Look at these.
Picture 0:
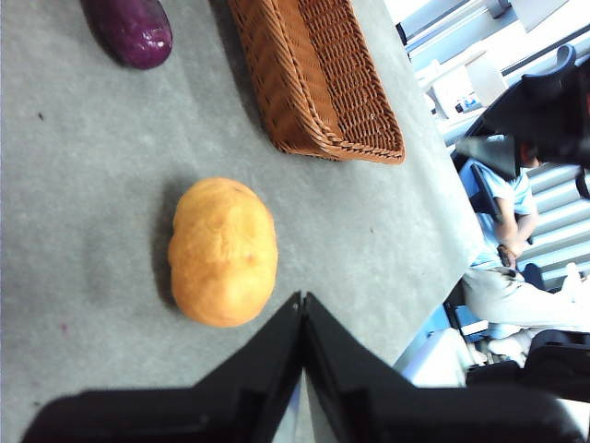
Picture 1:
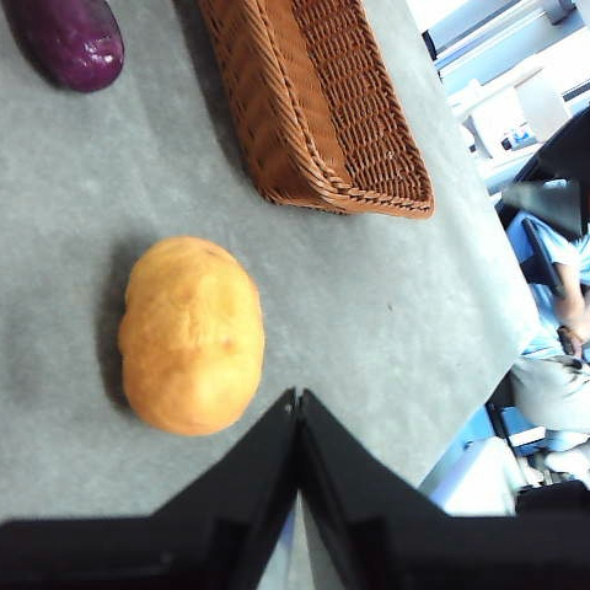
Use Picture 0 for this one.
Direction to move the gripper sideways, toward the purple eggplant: left.
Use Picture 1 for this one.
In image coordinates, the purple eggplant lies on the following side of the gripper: left.
